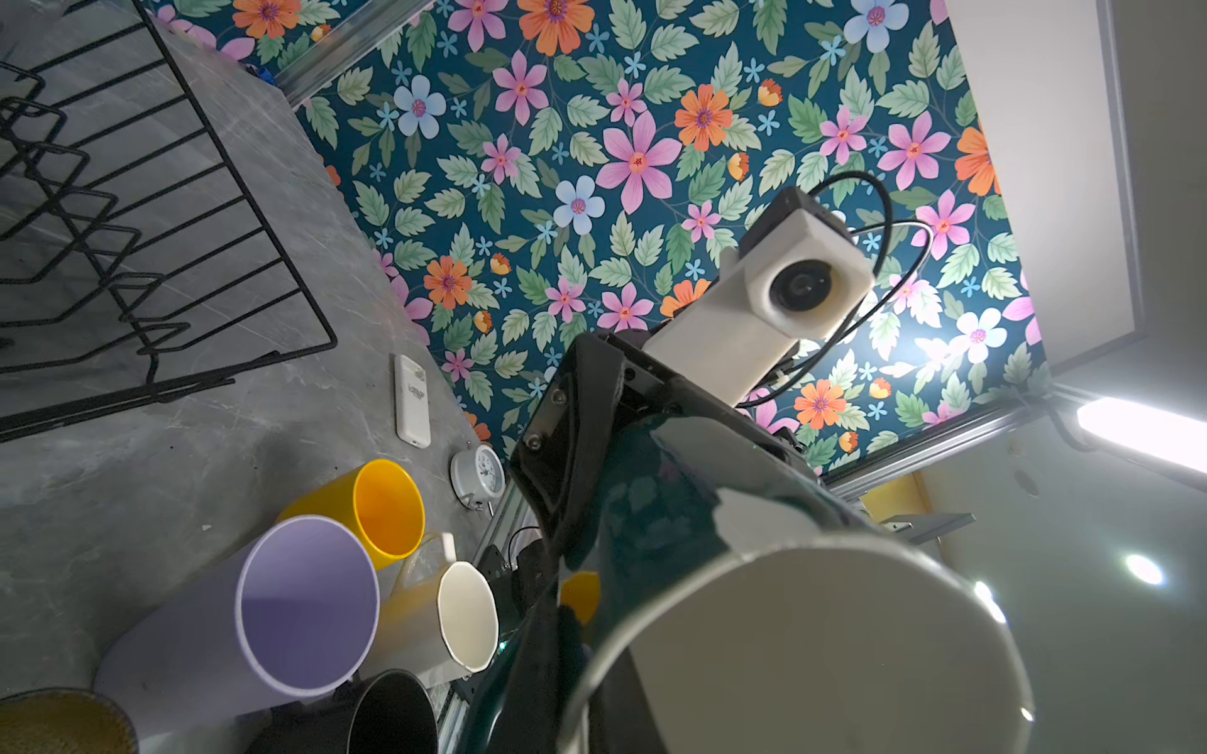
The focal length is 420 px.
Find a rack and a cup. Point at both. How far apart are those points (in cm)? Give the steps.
Rack: pixel (157, 296), depth ≈ 35.0 cm
Cup: pixel (374, 501), depth ≈ 38.4 cm
Offset in the image plane ≈ 23.6 cm
Depth offset = 38.4 − 35.0 = 3.4 cm
Straight-line distance = √(offset in the image plane² + depth offset²) = √(23.6² + 3.4²) = 23.8 cm
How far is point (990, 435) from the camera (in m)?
0.739
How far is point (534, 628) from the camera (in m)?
0.083
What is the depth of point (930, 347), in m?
0.730
